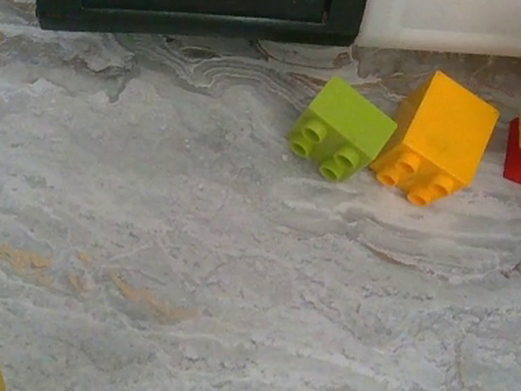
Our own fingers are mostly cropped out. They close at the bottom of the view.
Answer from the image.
The Euclidean distance from the gripper fingertips to the yellow brick at pixel column 437, row 138 is 0.143 meters.
